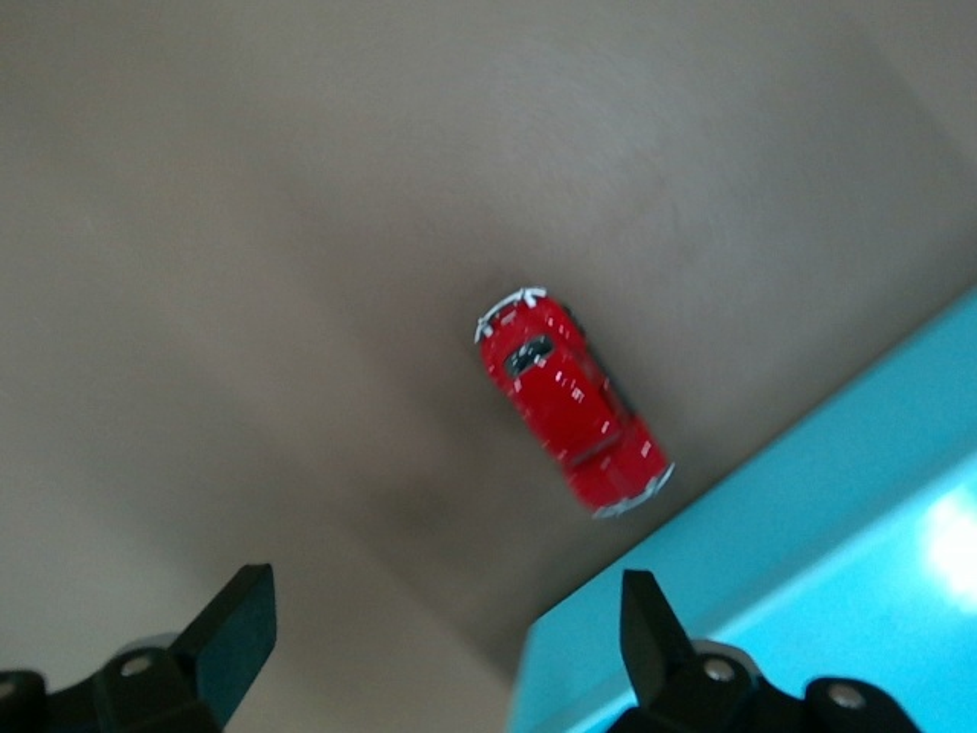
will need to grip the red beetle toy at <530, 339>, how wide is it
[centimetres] 4.3 centimetres
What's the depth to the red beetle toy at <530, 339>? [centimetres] 25.8 centimetres
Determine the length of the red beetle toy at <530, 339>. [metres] 0.113 metres
